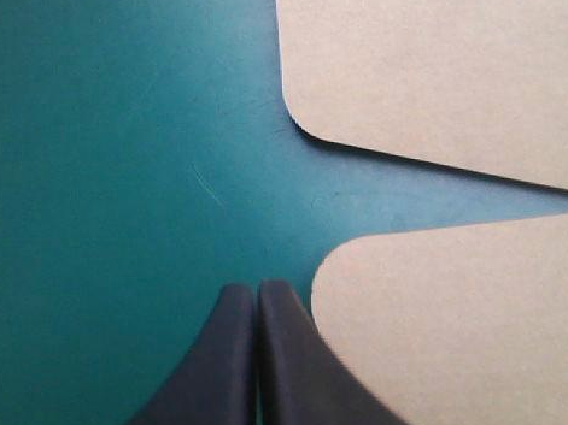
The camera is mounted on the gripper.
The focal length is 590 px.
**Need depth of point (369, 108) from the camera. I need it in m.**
0.191 metres

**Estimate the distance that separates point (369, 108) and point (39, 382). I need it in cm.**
14.1 centimetres

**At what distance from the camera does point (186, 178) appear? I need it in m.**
0.199 metres

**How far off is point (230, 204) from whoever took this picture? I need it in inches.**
7.7 inches

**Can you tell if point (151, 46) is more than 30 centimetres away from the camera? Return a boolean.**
false

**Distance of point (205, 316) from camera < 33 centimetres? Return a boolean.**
true

